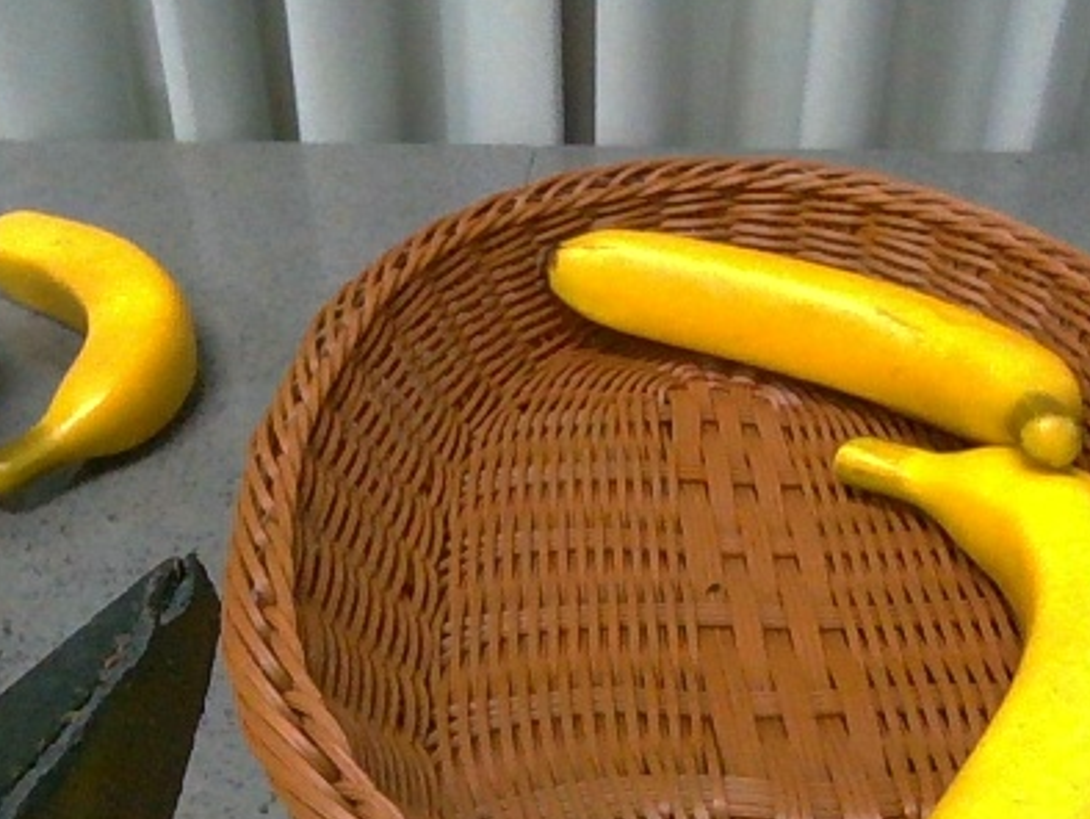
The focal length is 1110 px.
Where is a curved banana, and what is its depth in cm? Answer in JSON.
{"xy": [1022, 812], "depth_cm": 20.7}
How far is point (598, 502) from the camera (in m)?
0.34
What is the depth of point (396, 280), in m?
0.36
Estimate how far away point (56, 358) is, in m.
0.44
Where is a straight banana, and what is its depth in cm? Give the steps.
Pixel: (803, 327)
Opposite edges: (562, 244), (1081, 411)
Span in pixels = sqrt((1081 - 562)**2 + (411 - 244)**2) = 545 px
Actual span ~ 17.8 cm
Depth = focal length * actual span / span in pixels = 1110 * 17.8 / 545 = 36.3 cm
